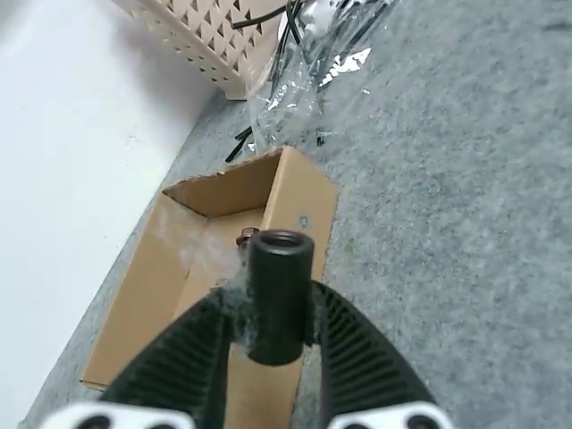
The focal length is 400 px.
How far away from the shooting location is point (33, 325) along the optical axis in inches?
16.37

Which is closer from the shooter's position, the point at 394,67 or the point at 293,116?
the point at 394,67

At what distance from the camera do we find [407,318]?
0.604ft

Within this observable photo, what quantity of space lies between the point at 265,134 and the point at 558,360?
9.36 inches

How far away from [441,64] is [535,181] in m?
0.108

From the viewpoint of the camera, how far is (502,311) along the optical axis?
15.9 cm

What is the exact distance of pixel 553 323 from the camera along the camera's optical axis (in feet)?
0.478

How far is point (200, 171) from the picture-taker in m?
0.418

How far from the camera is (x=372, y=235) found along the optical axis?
0.222 meters

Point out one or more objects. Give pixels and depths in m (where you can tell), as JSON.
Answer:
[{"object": "pale latticed basket", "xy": [214, 45], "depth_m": 0.377}, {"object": "black sleeve", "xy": [278, 269], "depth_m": 0.110}, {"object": "clear plastic bag", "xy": [313, 80]}]

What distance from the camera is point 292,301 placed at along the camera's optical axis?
4.48 inches

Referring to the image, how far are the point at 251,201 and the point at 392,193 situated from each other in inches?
4.52

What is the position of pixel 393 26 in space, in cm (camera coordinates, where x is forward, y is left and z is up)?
(30.1, -7.2, 14.0)

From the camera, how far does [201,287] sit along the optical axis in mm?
309

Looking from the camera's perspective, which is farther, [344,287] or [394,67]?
[394,67]

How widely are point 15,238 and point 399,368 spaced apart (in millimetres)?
428

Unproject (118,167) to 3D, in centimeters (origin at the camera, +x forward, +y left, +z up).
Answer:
(44.9, 19.8, 5.3)

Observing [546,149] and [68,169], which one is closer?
[546,149]
